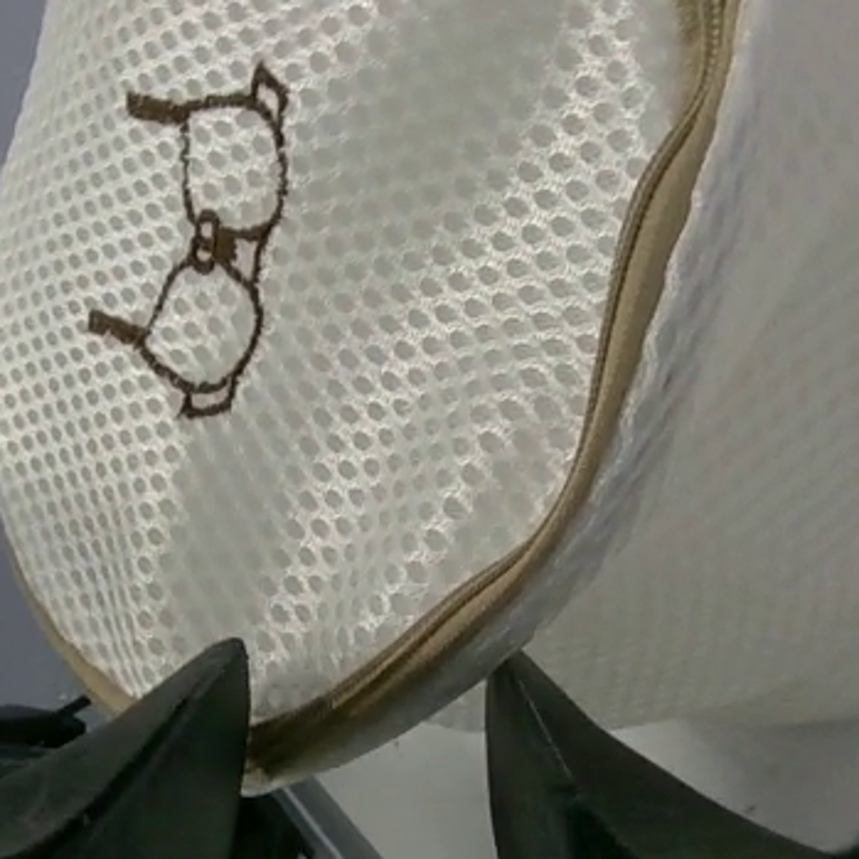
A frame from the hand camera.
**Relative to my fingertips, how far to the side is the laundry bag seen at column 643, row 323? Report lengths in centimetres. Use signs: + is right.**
3.5

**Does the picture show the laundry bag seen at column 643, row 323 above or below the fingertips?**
above

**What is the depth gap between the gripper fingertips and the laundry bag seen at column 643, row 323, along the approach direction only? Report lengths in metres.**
0.014

